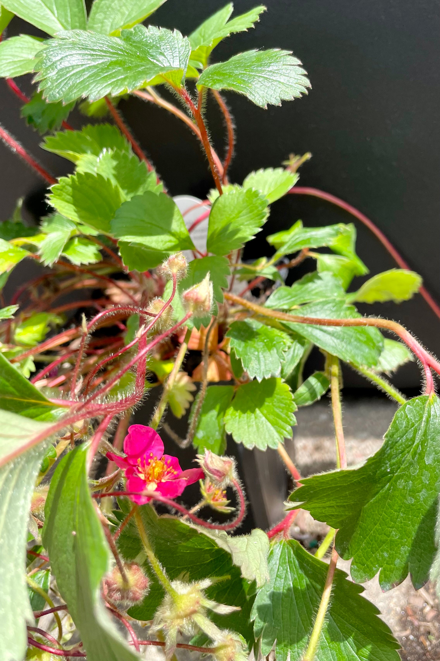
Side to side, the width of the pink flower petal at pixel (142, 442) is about 0.5 inches.
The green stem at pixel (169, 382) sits 8.0 inches from the camera.
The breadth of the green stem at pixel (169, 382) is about 0.1 inches.
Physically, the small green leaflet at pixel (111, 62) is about 2.0 inches in length.
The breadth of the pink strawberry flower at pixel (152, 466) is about 0.9 inches.
